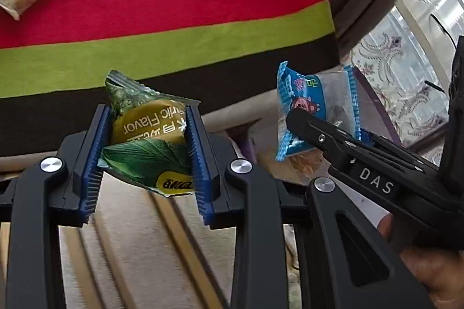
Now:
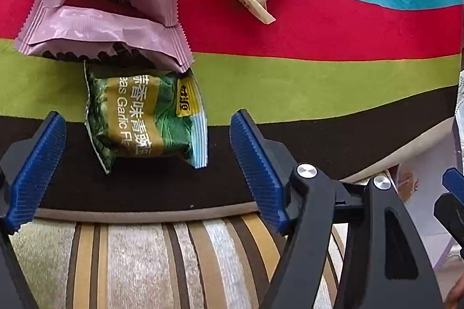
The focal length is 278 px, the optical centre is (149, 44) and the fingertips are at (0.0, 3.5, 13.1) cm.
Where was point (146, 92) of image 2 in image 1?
out of view
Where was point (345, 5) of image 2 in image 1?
out of view
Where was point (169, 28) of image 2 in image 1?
out of view
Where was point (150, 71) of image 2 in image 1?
out of view
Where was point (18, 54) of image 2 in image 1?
out of view
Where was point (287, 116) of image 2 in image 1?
[39, 89]
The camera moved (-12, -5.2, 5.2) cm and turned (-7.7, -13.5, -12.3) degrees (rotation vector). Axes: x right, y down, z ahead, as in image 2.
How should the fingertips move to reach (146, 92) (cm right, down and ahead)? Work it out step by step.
Same point in image 1: out of view, so can't triangulate
Depth ~ 12.6 cm
Right of the camera = (x - centre x) * depth / focal length = (146 - 149) * 12.6 / 278 = -0.1 cm
Down from the camera = (y - centre y) * depth / focal length = (92 - 44) * 12.6 / 278 = 2.2 cm
Offset = (right, down, depth) - fingertips = (-0.1, 2.2, 12.6) - (0.0, 3.5, 13.1) = (-0.1, -1.3, -0.5) cm
Between the fingers? maybe
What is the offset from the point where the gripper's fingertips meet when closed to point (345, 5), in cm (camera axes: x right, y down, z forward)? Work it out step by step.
Same point in image 1: out of view, so can't triangulate
Depth ~ 21.8 cm
Right of the camera ~ 18.9 cm
Down from the camera ~ -3.8 cm
Offset = (right, down, depth) - fingertips = (18.9, -3.8, 21.8) - (0.0, 3.5, 13.1) = (18.9, -7.3, 8.7) cm
Between the fingers? no
